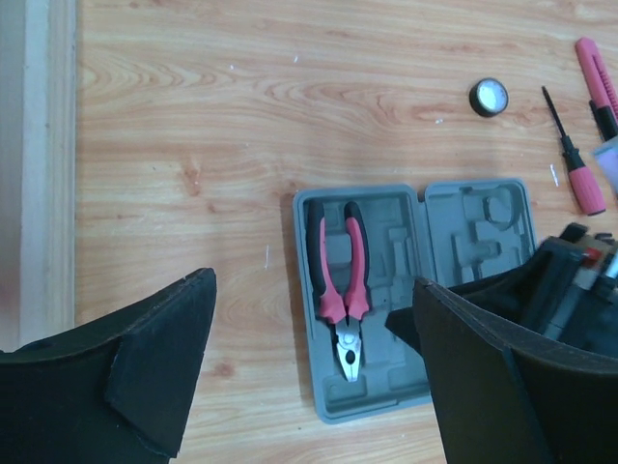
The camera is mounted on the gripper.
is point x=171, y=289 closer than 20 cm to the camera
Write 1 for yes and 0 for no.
1
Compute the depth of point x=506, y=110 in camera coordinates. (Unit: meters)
Roughly 0.431 m from the viewpoint.
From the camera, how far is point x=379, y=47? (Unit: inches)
It's 15.8 in away.
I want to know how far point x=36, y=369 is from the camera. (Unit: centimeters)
5.4 cm.
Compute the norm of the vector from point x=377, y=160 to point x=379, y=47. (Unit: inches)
The distance is about 5.0 in.
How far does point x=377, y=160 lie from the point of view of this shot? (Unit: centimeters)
Somewhere near 38.4 cm.
